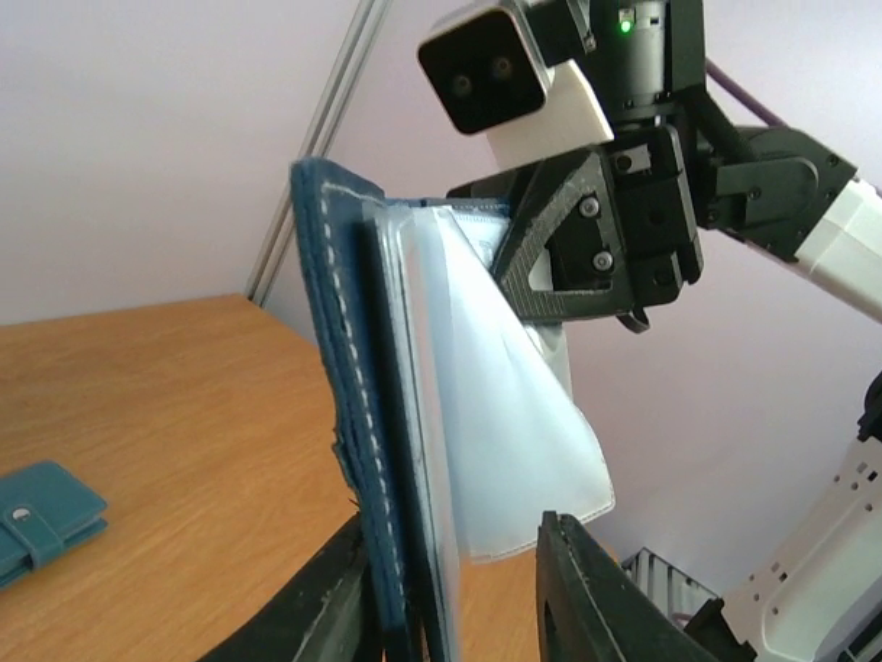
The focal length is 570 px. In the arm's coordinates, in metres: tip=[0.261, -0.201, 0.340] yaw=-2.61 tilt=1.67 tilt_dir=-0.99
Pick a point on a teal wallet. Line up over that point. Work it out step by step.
Teal wallet: at (49, 513)
Spot straight below the gripper: (462, 544)
Offset right in the picture ≈ -0.189 m
Offset up in the picture ≈ 0.259 m
Picture right, in the arm's axes = (cos(yaw), sin(yaw)) = (cos(-2.61), sin(-2.61)) = (-0.862, -0.507)
Picture up, in the arm's axes = (-sin(yaw), cos(yaw)) = (0.507, -0.862)
Move = offset right * picture right + offset up * picture up = -0.189 * (-0.862, -0.507) + 0.259 * (0.507, -0.862) = (0.294, -0.127) m
New position = tip + move = (0.261, -0.201) + (0.294, -0.127) = (0.555, -0.328) m
Length of the move = sqrt(0.294^2 + (-0.127)^2) = 0.320 m
Lined up already (within 0.02 m)? 0.320 >= 0.02, so no
